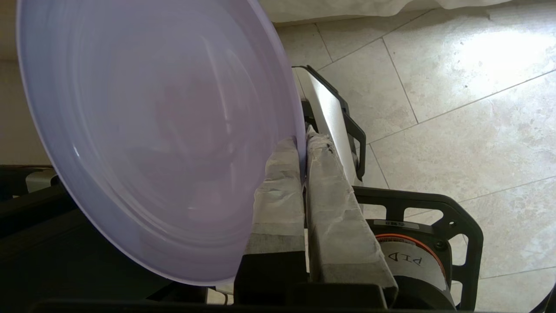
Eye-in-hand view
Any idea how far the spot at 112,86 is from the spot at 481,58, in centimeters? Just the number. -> 104.3
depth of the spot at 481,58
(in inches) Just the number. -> 34.1
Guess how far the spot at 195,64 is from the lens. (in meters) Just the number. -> 0.168
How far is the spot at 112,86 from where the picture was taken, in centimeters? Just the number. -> 18.9
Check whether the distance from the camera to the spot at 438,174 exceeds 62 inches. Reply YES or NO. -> NO
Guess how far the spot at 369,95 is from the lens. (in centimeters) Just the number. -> 100.5
